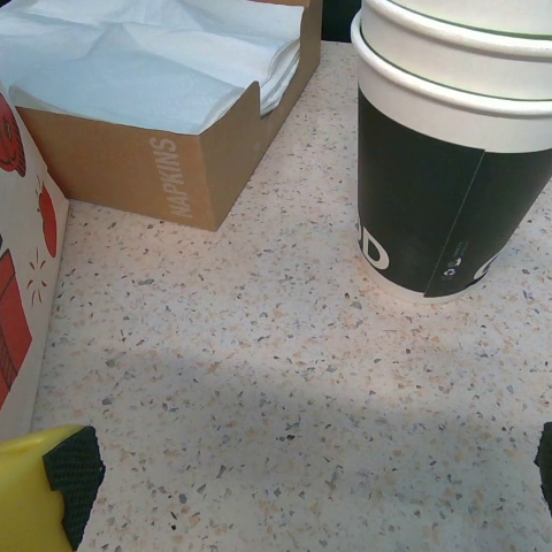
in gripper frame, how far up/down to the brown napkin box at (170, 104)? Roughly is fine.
5 cm up
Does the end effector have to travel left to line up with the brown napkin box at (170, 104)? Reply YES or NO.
YES
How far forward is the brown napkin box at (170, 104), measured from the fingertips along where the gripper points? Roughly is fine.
about 18 cm
